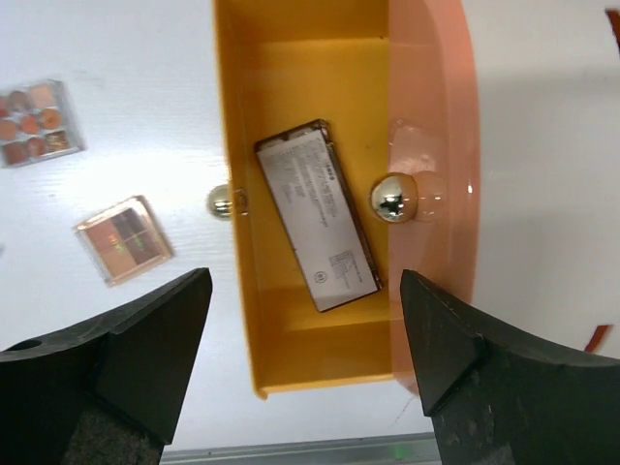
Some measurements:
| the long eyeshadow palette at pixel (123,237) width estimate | 6.8 cm |
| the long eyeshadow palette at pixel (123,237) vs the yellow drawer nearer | the yellow drawer |
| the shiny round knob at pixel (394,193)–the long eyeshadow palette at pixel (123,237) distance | 30.5 cm |
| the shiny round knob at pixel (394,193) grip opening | 2.0 cm |
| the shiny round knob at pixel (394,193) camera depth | 15.8 cm |
